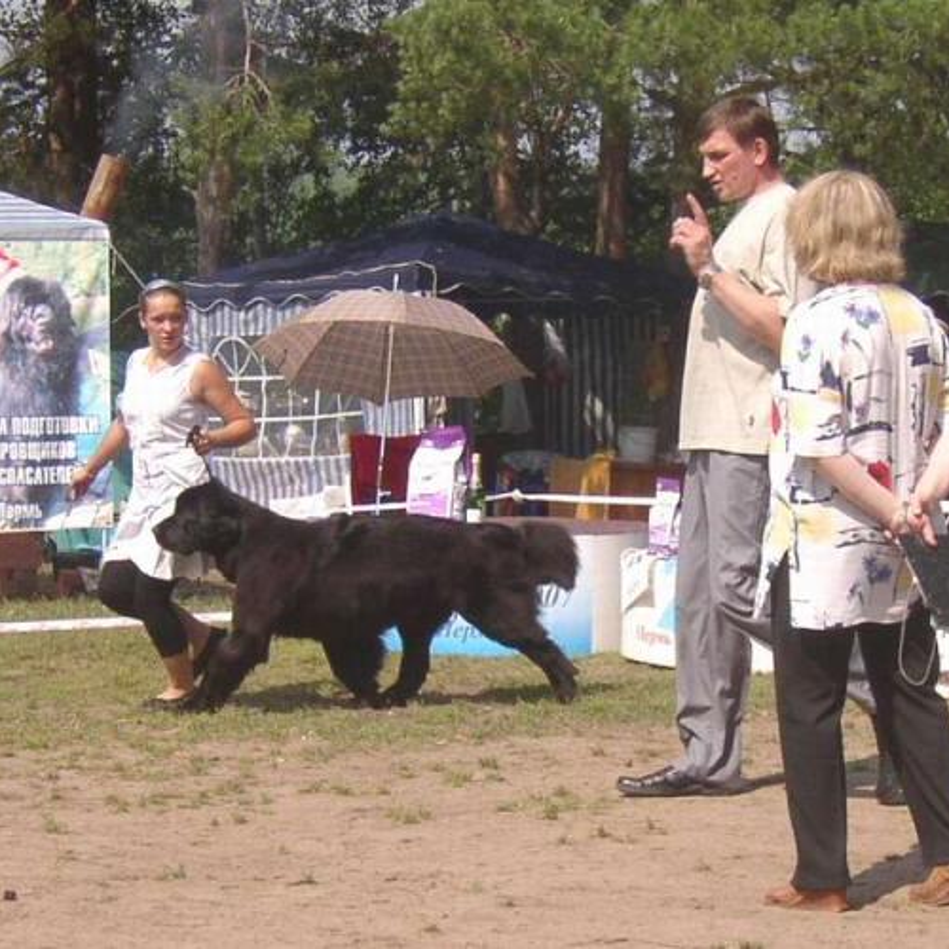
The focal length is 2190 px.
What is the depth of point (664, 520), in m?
10.039
